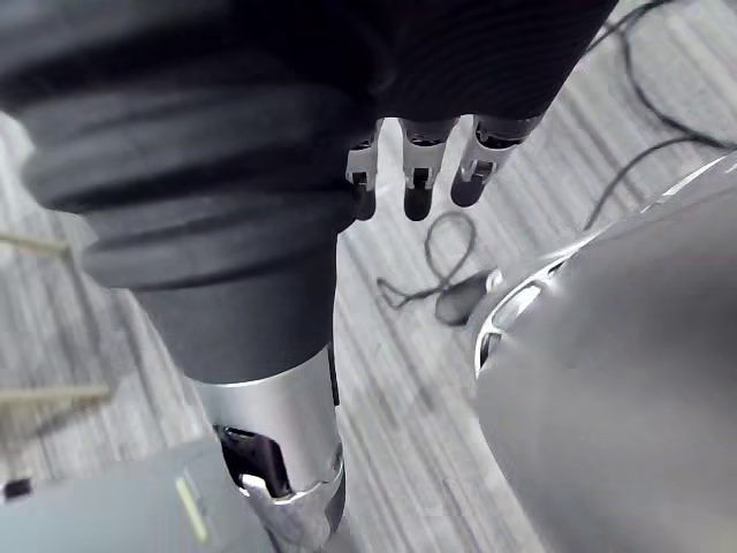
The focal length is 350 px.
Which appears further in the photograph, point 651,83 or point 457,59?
point 651,83

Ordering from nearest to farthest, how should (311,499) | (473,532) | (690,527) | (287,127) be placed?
1. (287,127)
2. (311,499)
3. (690,527)
4. (473,532)

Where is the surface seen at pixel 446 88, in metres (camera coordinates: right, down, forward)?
(0.018, -0.043, 0.074)

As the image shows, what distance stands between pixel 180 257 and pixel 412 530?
64.4 centimetres

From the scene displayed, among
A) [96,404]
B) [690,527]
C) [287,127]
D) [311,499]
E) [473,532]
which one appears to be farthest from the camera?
[96,404]

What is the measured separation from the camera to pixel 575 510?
0.492 feet

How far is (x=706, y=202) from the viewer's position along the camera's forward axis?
0.122 metres

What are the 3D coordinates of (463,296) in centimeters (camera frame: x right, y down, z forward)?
(16.9, 1.1, 56.7)

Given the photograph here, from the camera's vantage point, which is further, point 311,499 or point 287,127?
point 311,499

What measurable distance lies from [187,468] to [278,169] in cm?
58.9

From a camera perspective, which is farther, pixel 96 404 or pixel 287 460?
pixel 96 404

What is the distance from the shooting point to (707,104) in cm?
53.1

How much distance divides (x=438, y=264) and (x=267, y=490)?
56.7 cm

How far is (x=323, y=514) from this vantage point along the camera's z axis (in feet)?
0.260

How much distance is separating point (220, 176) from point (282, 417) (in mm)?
42

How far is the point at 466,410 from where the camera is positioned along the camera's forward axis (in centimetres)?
56.0

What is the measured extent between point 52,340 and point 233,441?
3.274 ft

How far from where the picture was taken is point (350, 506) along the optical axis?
0.582m

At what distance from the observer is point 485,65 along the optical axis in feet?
0.226

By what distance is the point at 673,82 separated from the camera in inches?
21.64

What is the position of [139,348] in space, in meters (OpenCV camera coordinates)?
(-0.459, 0.123, 0.732)

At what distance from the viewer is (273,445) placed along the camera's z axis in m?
0.064
